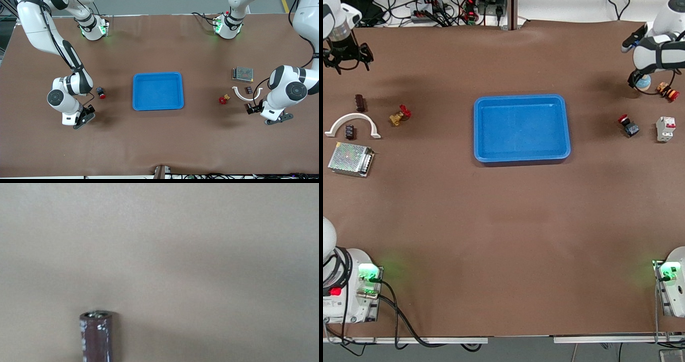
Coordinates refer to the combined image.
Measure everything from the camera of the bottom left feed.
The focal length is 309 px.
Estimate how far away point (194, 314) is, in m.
0.277
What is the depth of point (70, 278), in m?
0.290
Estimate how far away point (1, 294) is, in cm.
30.3
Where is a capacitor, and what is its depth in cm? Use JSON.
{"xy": [98, 348], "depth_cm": 26.6}
